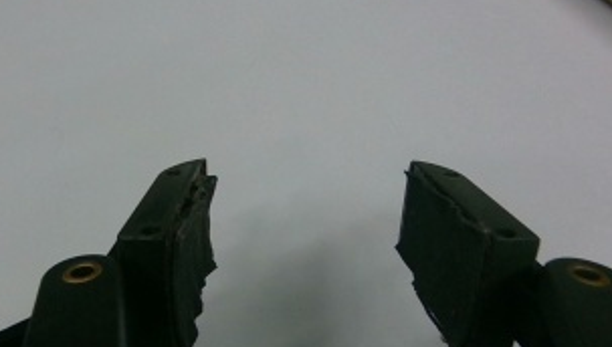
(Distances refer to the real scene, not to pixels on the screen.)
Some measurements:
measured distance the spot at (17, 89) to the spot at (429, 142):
8.0 in
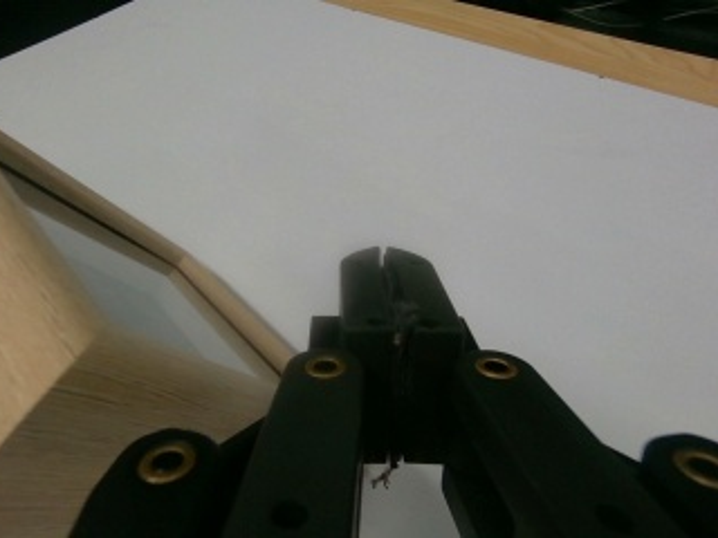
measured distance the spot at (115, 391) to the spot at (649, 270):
8.3 in
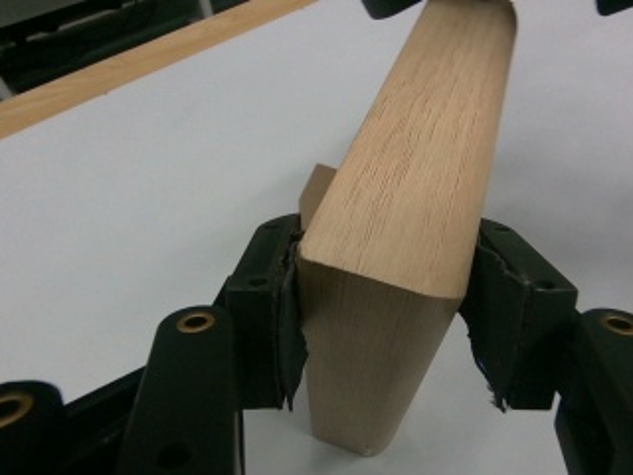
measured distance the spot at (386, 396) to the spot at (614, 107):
11.8 in
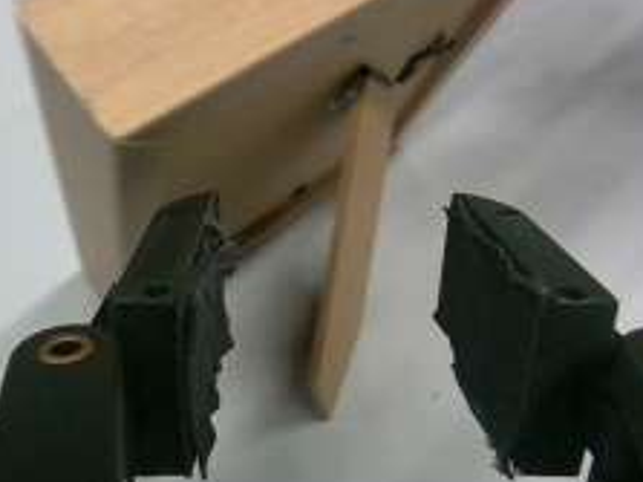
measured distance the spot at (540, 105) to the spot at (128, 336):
8.7 in
